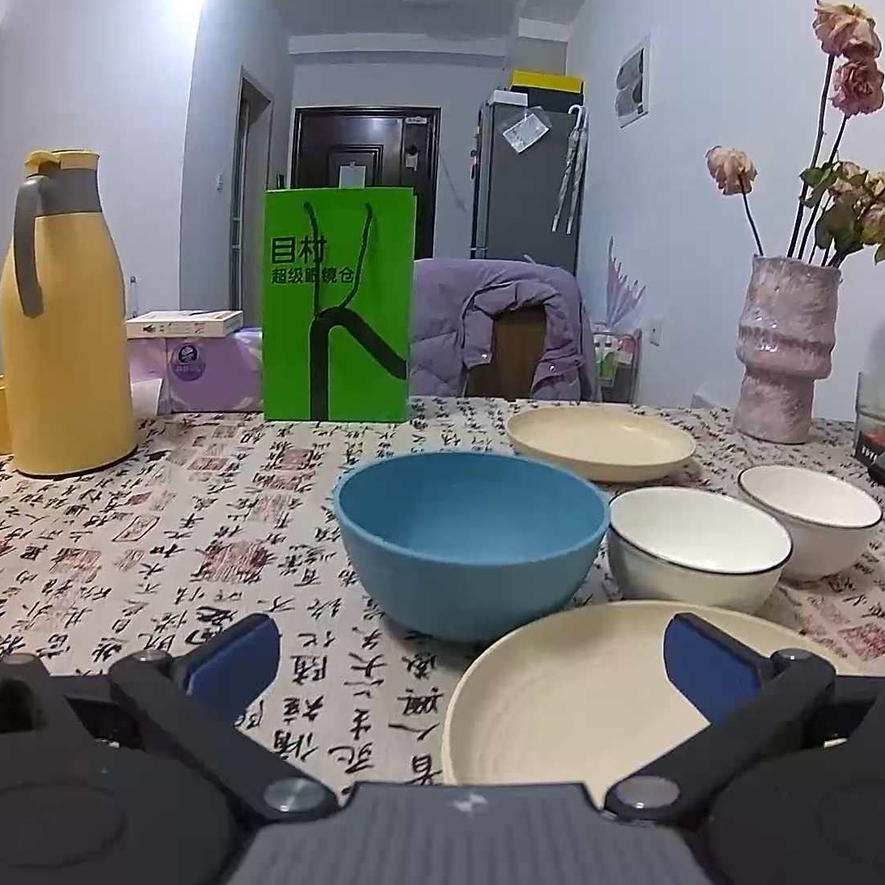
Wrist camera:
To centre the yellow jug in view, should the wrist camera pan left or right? left
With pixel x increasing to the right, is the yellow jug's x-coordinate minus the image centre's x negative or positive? negative
